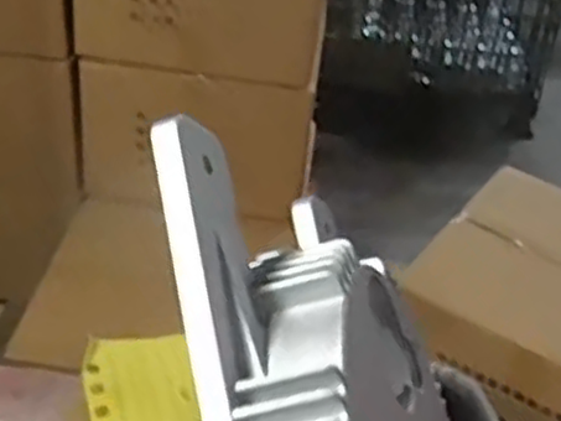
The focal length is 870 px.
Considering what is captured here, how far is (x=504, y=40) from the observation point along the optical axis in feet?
8.594

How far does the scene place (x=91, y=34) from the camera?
147.4 centimetres

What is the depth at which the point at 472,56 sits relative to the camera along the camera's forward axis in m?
2.662

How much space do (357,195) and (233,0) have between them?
88.2 cm

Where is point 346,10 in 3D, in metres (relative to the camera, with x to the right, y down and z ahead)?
(0.204, -0.620, 2.658)

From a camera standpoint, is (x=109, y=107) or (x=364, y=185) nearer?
(x=109, y=107)

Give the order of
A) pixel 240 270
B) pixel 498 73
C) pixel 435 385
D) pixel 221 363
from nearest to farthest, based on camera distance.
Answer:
pixel 221 363 → pixel 240 270 → pixel 435 385 → pixel 498 73

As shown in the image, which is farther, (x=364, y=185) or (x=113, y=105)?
(x=364, y=185)

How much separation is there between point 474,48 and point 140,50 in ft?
4.814

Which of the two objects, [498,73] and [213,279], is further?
[498,73]

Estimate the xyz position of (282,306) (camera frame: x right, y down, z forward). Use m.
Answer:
(0.001, 0.032, 0.289)

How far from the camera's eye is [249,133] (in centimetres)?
152.6

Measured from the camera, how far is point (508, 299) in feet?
4.534

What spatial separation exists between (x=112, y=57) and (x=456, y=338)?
0.746 m

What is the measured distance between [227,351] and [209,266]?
0.026m

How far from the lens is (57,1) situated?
144.6 cm

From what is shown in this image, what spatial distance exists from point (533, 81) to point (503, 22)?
0.665 feet

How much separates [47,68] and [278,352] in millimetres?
1344

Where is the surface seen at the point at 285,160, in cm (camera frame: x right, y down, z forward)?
(0.9, -9.0, 154.5)

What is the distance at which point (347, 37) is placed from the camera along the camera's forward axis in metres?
2.658

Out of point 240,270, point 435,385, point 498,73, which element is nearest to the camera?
point 240,270

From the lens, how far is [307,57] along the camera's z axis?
1.416 metres

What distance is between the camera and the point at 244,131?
5.016 feet
